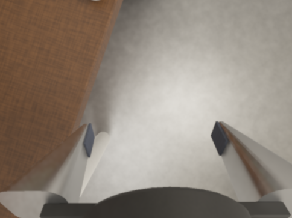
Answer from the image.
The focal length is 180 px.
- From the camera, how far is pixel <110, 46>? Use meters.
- Estimated at 1.10 m.
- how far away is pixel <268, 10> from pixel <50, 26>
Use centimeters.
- ~142 cm
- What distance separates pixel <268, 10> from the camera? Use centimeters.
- It's roughly 116 cm from the lens.
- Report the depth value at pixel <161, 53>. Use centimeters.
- The camera is 113 cm from pixel <161, 53>.
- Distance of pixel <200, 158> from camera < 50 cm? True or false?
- False.
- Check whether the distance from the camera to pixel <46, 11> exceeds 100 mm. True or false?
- True.
